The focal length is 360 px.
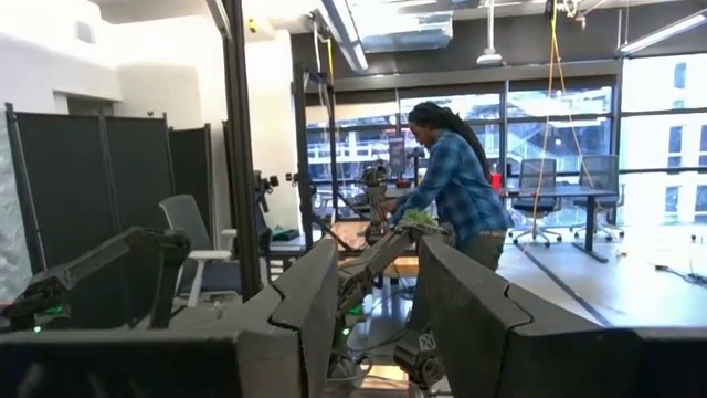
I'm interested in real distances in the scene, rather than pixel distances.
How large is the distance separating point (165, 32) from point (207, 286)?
286.0cm

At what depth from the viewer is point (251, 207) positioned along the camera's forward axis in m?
0.758

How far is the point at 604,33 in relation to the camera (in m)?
4.503

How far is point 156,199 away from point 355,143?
289.9 cm

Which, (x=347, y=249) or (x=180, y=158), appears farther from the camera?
(x=180, y=158)

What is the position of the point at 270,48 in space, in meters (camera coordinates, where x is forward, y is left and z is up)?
(4.821, 1.095, 1.982)

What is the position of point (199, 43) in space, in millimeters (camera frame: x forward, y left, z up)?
(3758, 1599, 1597)

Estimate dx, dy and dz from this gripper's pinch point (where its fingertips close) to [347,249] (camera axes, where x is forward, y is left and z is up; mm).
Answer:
(1883, 34, -276)

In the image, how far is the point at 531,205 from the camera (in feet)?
15.414

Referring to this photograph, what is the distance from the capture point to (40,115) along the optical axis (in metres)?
2.415

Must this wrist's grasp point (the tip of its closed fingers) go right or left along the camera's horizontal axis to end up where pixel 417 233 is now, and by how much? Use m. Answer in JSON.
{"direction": "right", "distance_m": 0.119}

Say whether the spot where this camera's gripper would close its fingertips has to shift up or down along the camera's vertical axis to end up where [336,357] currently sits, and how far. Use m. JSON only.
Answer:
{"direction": "down", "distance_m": 0.271}

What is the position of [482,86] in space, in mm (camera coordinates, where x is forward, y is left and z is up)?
(4914, -1786, 1492)

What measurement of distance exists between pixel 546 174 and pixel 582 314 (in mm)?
2287

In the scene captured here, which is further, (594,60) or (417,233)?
(594,60)

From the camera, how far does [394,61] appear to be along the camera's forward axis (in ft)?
16.715

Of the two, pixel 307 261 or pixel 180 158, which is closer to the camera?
pixel 307 261

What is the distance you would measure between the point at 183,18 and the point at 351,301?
4.152 m

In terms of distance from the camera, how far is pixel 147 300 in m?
3.074

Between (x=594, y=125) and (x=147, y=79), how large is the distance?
5472mm

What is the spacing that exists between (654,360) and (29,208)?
10.226 ft

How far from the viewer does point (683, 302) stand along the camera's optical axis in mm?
3046

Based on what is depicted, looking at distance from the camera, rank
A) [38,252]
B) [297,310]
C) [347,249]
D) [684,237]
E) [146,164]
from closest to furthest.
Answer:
[297,310], [347,249], [38,252], [146,164], [684,237]

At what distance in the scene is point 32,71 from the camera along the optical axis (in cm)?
327.7

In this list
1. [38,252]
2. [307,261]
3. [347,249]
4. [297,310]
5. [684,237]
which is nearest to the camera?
[297,310]

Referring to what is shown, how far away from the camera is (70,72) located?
356.2 centimetres

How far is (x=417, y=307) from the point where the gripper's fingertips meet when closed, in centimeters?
72.3
